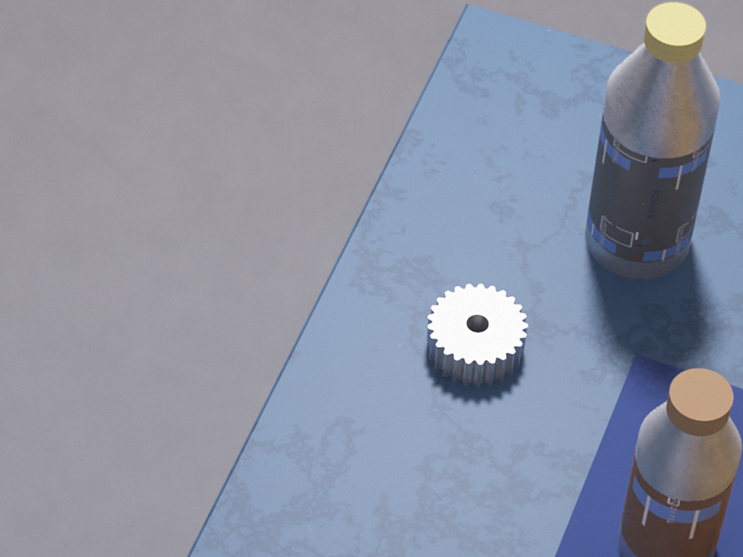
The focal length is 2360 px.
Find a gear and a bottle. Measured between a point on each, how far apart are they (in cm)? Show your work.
Gear: pixel (476, 335), depth ≈ 126.8 cm
Bottle: pixel (653, 148), depth ≈ 123.3 cm
Offset across the image ≈ 13.4 cm
Depth offset = 126.8 - 123.3 = 3.5 cm
Straight-line distance = √(offset across the image² + depth offset²) = √(13.4² + 3.5²) = 13.8 cm
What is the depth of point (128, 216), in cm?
248.0
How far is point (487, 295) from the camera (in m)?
1.285
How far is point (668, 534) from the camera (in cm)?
116.2
